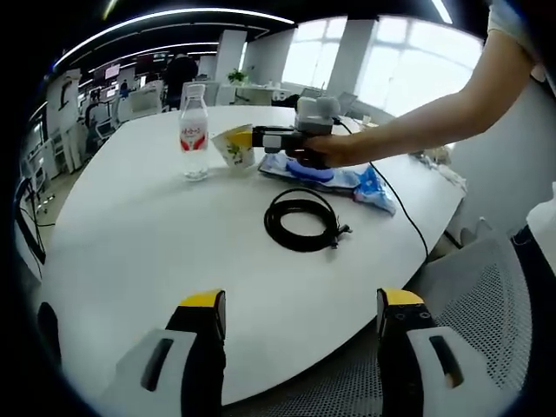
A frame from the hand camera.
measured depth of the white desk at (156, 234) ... 0.201 meters
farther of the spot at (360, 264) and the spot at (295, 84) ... The spot at (295, 84)
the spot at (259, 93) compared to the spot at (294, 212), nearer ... The spot at (294, 212)
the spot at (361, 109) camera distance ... 2.368 meters
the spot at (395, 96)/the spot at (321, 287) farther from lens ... The spot at (395, 96)
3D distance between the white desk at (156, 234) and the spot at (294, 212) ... 0.217 meters
